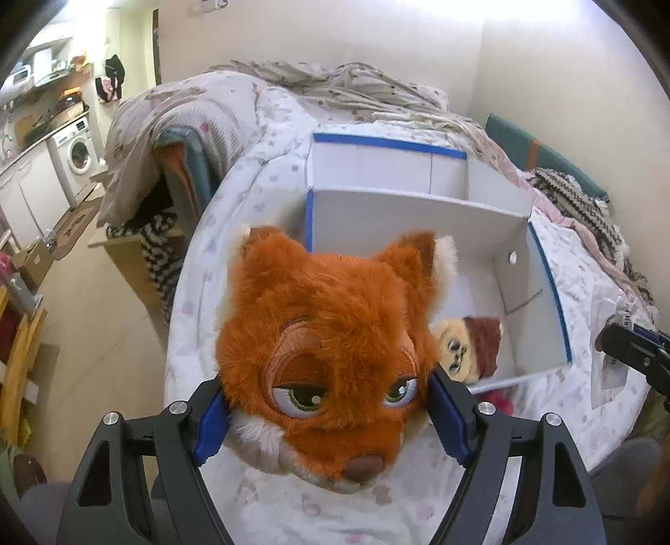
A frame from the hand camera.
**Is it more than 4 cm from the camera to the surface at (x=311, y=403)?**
Yes

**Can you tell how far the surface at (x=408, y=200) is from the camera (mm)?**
298 mm

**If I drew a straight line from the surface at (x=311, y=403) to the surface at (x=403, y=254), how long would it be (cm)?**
7.2 cm

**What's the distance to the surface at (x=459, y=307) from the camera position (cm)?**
36.6 cm

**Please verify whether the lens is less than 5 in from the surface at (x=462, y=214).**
No

